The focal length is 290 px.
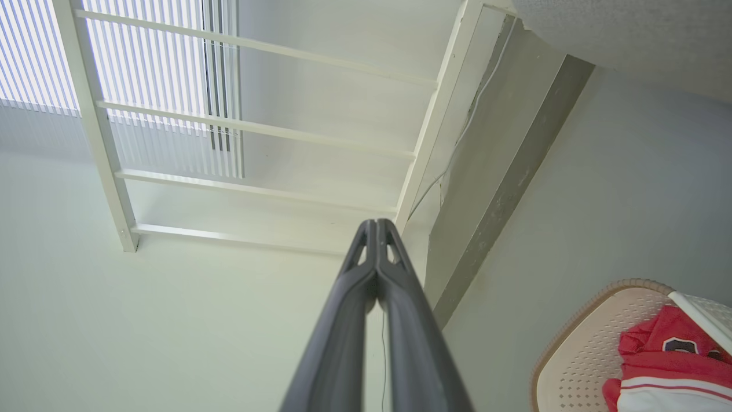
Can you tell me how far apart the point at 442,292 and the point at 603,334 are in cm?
55.7

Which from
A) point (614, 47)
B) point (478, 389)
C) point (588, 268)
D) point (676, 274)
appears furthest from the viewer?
point (478, 389)

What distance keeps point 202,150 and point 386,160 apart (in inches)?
24.43

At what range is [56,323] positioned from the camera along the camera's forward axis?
80.9 cm

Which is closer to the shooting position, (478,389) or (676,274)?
(676,274)

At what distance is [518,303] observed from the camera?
66.7 cm

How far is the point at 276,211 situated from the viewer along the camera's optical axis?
100.1 cm

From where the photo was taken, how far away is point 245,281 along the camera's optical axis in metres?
0.941

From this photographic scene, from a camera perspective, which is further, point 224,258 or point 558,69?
point 224,258

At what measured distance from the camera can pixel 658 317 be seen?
33.0 cm

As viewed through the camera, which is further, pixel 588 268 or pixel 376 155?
pixel 376 155

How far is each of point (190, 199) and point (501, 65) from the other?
1039 millimetres

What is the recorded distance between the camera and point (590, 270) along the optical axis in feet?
1.636

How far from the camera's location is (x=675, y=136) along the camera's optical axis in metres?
0.389

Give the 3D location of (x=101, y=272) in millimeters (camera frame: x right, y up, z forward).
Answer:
(-839, -212, 868)

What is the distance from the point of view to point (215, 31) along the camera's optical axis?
67.6cm

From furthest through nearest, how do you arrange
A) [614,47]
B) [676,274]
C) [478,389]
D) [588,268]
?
[478,389]
[588,268]
[676,274]
[614,47]

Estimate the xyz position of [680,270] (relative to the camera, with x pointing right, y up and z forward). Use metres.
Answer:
(0.430, -0.088, 0.364)

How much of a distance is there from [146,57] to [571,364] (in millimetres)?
1059

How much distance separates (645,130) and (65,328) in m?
1.497

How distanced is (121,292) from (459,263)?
1.050 meters

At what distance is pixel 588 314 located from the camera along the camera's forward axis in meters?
0.346

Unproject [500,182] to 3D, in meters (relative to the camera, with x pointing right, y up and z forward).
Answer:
(0.327, 0.056, 0.681)
